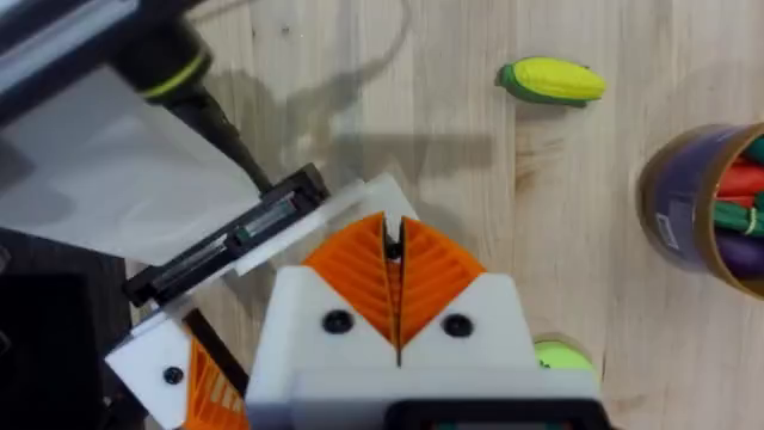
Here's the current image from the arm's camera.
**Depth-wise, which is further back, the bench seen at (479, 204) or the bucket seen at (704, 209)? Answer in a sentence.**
The bench, it's more distant.

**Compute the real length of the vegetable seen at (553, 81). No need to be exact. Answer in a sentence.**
That's around 9cm.

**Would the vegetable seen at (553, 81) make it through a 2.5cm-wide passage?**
no

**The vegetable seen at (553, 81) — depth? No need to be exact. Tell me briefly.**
About 36cm.

